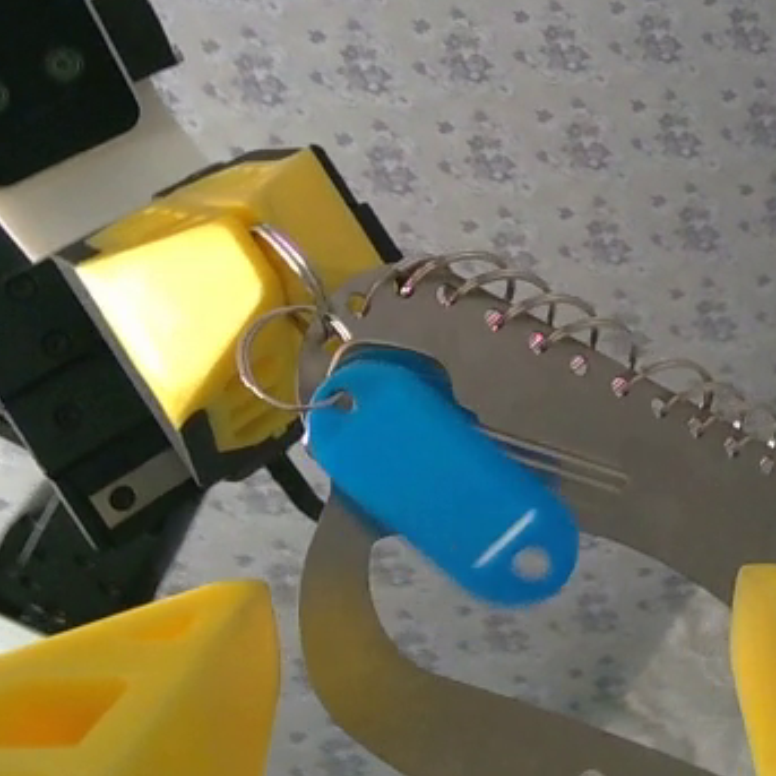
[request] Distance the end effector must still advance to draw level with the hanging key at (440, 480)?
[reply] About 42 mm, forward only.
